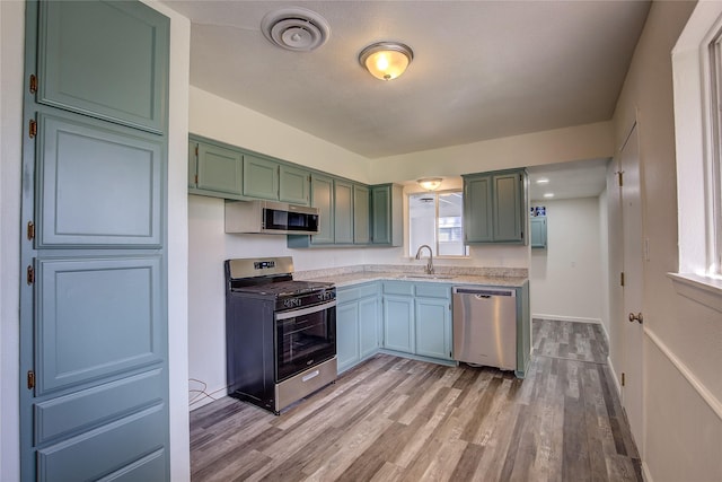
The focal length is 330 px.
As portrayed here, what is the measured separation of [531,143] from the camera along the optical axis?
370 centimetres

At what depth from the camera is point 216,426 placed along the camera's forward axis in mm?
2498

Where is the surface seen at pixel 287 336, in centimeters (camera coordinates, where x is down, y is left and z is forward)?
(79, 61, 275)

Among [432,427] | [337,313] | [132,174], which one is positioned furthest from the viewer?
[337,313]

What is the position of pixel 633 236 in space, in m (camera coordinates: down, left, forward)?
(-0.03, -1.85, 2.26)

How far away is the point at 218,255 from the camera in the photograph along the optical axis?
293cm

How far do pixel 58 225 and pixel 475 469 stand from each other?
2.44m

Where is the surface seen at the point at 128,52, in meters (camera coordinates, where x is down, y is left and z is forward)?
(-0.86, 1.06, 1.51)

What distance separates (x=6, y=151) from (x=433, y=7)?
194 centimetres

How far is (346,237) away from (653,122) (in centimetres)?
299

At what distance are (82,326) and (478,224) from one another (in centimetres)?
363

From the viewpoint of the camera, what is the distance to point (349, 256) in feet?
15.0

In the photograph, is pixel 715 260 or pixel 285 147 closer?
pixel 715 260

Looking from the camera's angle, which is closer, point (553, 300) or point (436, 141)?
point (436, 141)

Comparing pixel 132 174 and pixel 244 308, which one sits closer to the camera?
pixel 132 174

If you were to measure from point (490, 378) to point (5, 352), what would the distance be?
348cm

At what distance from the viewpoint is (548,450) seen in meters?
2.15

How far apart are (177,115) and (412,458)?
241cm

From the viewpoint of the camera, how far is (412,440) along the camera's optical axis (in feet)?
7.50

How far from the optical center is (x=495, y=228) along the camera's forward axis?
3.82m

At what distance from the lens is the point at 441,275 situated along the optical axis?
4246 mm

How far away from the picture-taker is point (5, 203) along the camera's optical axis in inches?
46.8

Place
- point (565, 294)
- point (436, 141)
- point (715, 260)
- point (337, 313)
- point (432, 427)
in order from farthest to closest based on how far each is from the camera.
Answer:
point (565, 294) > point (436, 141) > point (337, 313) > point (432, 427) > point (715, 260)
